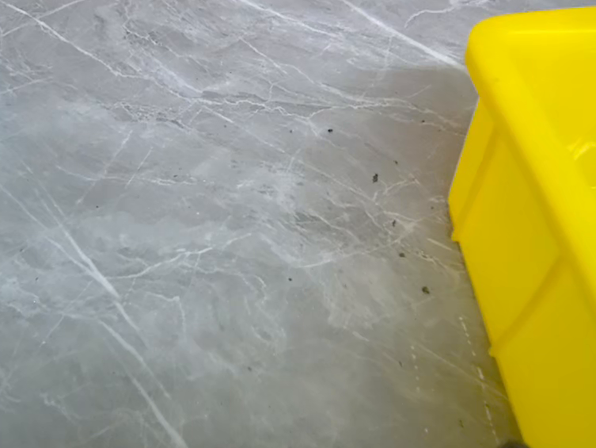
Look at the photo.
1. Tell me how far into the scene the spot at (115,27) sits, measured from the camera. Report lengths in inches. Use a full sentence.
Looking through the camera, the spot at (115,27) is about 11.6 inches away.
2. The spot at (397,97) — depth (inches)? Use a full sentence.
Looking through the camera, the spot at (397,97) is about 10.3 inches away.
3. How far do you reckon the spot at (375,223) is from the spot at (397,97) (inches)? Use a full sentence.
Taking depth into account, the spot at (375,223) and the spot at (397,97) are 2.9 inches apart.
